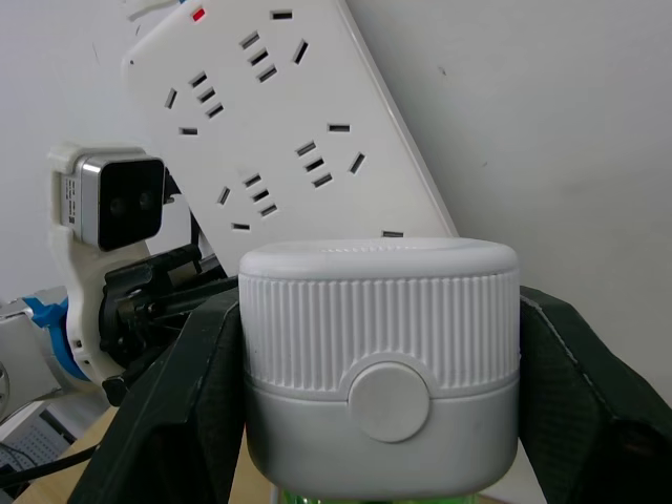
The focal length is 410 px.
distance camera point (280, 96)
The depth is 6.5 in.
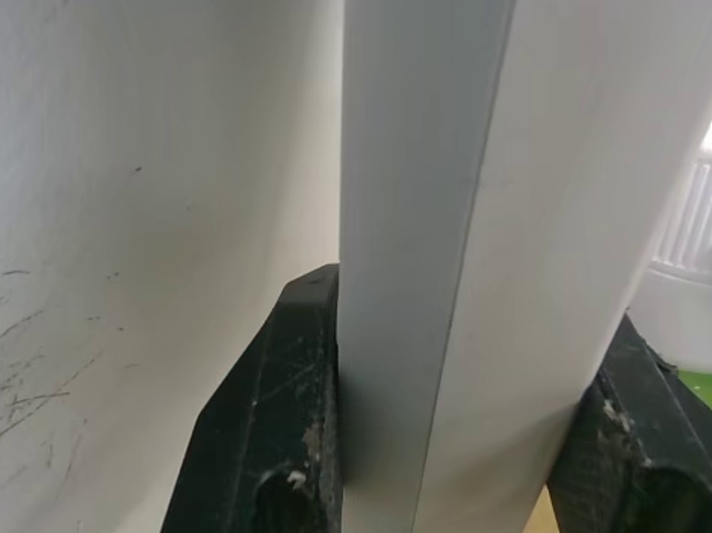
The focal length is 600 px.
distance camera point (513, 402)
The depth is 2.5 in.
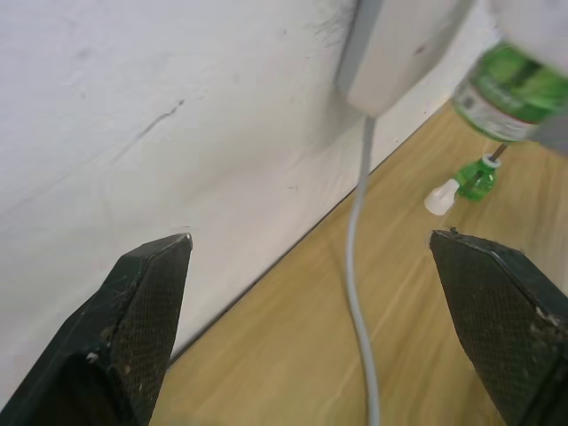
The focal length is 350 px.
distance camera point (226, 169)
The depth is 6.9 in.
